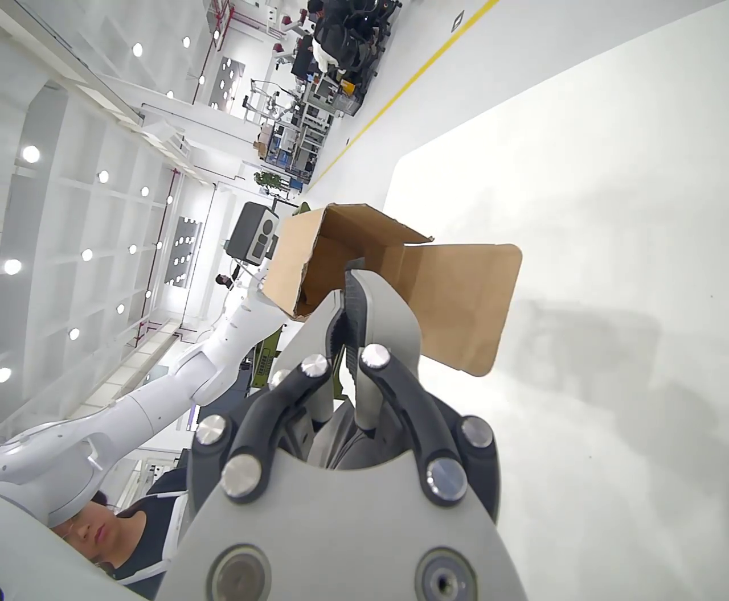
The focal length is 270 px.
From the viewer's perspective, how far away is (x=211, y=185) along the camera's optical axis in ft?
18.342

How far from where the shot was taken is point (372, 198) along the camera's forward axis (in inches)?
87.74

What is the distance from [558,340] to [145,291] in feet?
22.517

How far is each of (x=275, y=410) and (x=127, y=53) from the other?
18.589 feet

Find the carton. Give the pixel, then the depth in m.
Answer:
[455,297], 0.181 m

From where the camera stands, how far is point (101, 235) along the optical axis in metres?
3.977

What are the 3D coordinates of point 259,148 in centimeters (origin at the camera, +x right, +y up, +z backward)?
(-163.0, 221.0, -438.8)

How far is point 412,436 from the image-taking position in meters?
0.065

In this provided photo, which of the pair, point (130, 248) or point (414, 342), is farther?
point (130, 248)

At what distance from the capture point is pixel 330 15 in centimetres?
249.1

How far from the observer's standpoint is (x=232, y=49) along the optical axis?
5.059 metres

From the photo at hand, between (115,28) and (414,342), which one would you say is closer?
(414,342)

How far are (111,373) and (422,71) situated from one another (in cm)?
640.4

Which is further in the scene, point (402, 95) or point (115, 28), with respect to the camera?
point (115, 28)

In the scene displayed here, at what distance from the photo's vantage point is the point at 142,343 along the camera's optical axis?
16.432ft

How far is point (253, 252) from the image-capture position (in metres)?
0.308

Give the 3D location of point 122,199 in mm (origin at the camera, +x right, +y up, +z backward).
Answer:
(-3931, 1380, -4286)

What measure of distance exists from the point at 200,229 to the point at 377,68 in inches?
179.60
